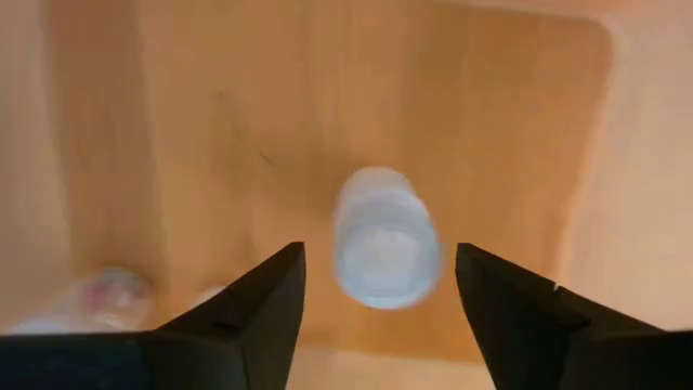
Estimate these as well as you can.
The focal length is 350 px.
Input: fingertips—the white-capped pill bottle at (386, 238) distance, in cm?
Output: 0.9cm.
